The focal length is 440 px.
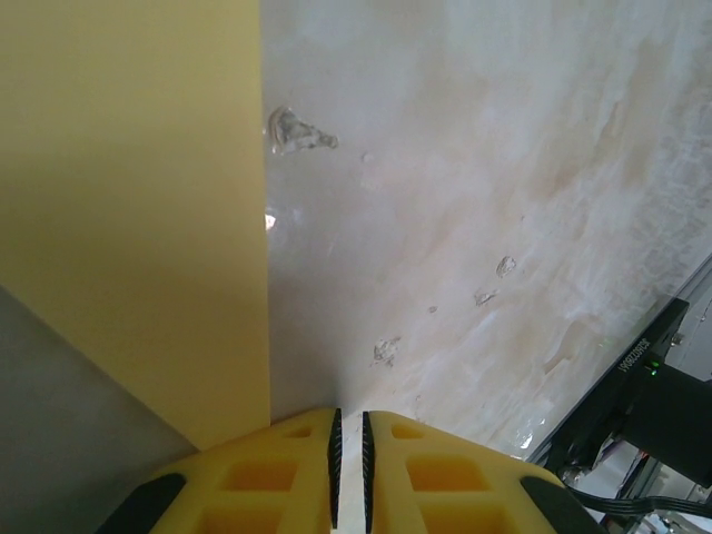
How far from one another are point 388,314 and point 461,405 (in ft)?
0.21

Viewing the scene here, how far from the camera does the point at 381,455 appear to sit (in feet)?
0.23

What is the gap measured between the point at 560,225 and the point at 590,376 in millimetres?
158

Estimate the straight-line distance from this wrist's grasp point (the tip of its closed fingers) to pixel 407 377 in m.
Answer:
0.02

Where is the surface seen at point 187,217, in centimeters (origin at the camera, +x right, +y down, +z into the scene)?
(-2.1, -0.7, 5.6)

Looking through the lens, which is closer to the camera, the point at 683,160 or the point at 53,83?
the point at 53,83

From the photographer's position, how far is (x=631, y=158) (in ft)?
0.51

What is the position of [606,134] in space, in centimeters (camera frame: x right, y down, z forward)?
(7.9, -4.2, 13.3)

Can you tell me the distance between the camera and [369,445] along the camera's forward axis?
3.12 inches

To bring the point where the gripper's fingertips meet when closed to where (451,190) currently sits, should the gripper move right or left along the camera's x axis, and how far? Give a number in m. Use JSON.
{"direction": "right", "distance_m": 0.021}

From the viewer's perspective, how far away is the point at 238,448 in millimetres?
72

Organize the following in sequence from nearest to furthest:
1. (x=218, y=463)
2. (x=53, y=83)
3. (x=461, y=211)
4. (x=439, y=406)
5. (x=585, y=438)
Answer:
1. (x=53, y=83)
2. (x=218, y=463)
3. (x=461, y=211)
4. (x=439, y=406)
5. (x=585, y=438)

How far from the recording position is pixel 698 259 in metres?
0.35

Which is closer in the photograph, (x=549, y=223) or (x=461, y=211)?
(x=461, y=211)

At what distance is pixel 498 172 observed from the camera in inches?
3.98

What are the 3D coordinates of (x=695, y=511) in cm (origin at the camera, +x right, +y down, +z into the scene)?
(20.9, 14.4, 26.1)

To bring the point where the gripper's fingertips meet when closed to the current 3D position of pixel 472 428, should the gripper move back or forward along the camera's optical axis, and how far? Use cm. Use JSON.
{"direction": "forward", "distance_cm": 6.2}

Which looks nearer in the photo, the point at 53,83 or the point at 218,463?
the point at 53,83

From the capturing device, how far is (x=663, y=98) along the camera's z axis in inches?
6.06

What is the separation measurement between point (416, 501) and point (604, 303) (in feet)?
0.62

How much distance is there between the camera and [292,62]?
0.06m

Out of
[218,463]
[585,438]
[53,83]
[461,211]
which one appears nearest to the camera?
[53,83]

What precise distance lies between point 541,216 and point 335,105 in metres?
0.08

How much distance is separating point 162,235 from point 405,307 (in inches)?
2.25

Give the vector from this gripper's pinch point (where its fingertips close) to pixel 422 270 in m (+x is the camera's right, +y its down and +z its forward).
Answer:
(0.015, -0.034, 0.002)

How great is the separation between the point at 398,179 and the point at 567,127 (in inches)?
2.51

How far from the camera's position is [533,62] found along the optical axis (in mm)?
93
